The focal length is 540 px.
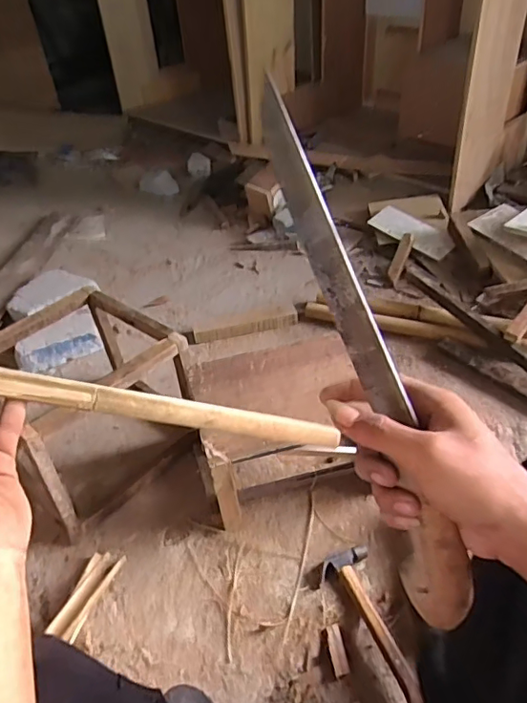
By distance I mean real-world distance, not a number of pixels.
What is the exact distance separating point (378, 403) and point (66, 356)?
1.139 m

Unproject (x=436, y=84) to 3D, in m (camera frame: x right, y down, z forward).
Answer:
(0.641, -0.988, 1.990)

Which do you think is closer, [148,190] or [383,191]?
[383,191]

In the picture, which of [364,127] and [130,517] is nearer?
[130,517]

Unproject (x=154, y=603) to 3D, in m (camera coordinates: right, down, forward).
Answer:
(-0.177, 0.408, 0.873)

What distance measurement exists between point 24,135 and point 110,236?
3.689ft

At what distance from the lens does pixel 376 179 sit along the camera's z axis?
72.94 inches

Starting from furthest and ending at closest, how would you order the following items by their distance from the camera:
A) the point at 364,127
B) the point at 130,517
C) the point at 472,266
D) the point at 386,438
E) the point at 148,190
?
the point at 364,127
the point at 148,190
the point at 472,266
the point at 130,517
the point at 386,438

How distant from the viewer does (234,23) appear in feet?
6.384

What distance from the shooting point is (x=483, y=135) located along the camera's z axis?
160.6 centimetres

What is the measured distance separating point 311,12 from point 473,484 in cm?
235.2

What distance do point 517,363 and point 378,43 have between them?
176.5cm

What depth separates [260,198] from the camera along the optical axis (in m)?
1.750

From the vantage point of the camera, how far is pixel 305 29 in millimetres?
2183

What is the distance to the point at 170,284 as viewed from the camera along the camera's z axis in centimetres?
160.2

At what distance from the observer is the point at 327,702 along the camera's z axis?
0.773 m

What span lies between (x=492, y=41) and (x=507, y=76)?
6.89 inches

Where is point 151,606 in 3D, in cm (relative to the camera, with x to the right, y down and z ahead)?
(-18.1, 41.1, 86.9)

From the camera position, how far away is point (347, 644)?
0.821 m

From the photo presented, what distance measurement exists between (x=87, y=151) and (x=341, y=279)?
8.018 feet

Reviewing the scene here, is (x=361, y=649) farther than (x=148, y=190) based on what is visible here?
No

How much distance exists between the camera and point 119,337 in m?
1.384

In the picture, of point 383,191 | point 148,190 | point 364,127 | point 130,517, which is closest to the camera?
point 130,517
